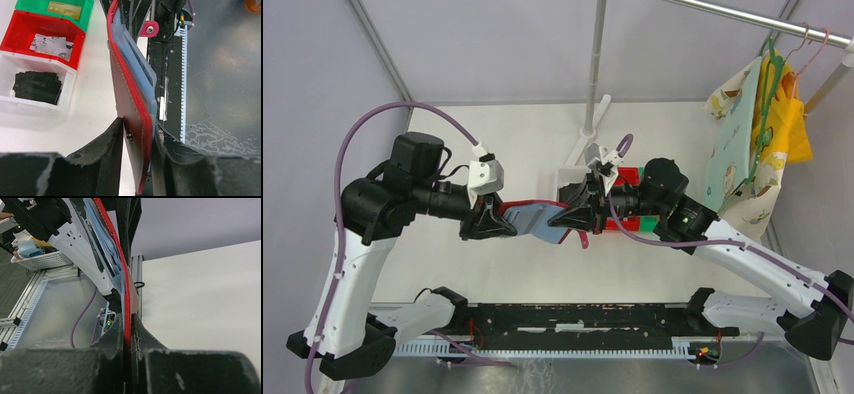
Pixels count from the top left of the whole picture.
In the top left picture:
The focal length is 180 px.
Lateral offset, tool tip to the white bin @ (x=1, y=69)? Measure in mm. Return JSON. Use signs: + is left.
=> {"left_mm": 334}
